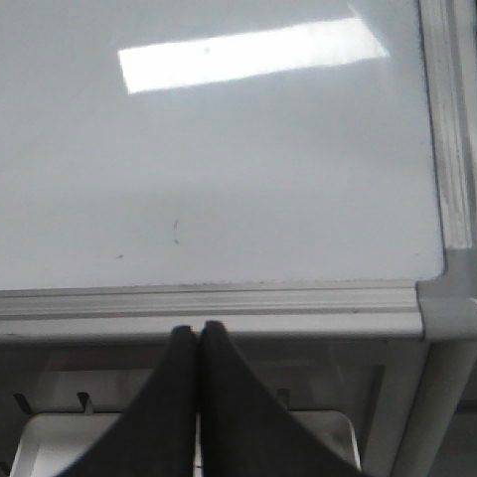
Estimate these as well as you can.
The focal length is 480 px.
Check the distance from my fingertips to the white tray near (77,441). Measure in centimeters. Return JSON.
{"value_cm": 23.9}
